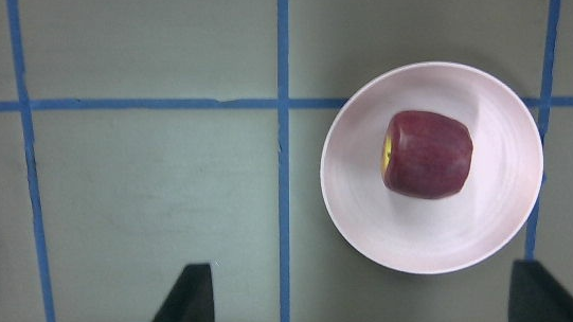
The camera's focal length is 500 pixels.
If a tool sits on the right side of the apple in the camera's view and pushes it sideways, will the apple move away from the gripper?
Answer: No.
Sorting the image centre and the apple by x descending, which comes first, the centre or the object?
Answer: The object.
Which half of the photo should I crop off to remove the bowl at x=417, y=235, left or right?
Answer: Right.
